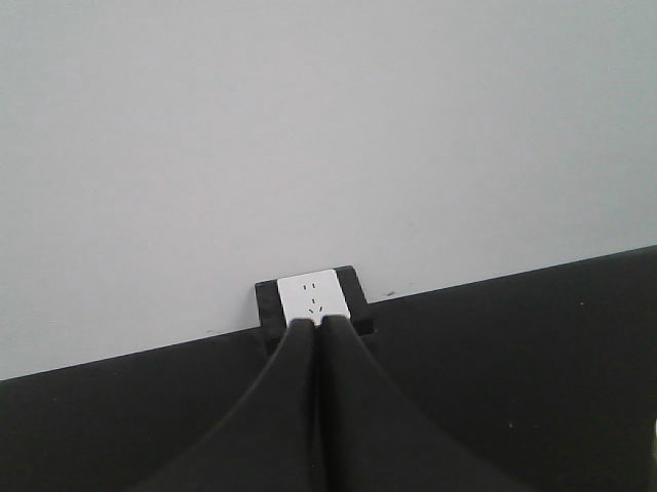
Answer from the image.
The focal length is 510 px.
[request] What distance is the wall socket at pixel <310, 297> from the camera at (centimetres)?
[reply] 69.4 centimetres
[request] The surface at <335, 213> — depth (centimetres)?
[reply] 72.7 centimetres
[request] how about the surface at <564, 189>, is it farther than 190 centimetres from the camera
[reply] no
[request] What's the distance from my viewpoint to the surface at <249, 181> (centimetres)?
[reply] 68.9 centimetres
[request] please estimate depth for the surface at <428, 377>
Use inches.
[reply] 22.6 inches
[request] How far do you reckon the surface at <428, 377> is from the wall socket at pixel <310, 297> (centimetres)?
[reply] 19.4 centimetres
